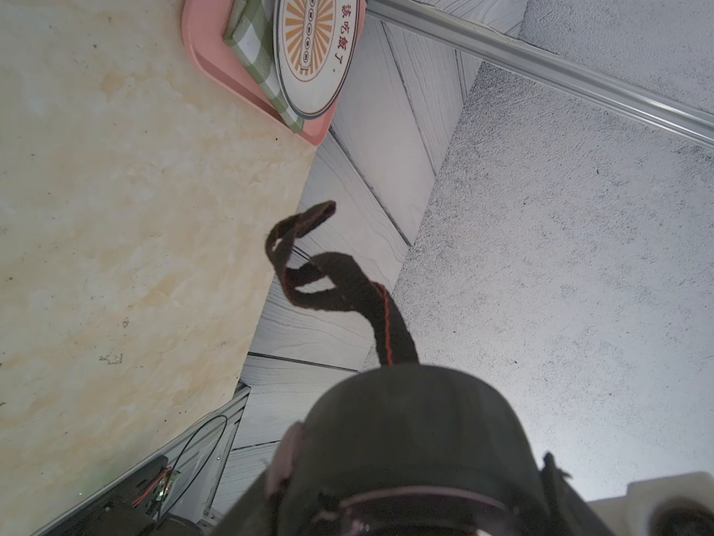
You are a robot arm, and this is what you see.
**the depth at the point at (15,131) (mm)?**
Close to 253 millimetres.

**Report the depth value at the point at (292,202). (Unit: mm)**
624 millimetres.

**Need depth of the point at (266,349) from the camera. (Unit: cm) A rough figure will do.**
About 75 centimetres.

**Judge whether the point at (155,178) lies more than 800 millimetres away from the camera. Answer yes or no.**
no

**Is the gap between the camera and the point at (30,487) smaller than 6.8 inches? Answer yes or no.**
no

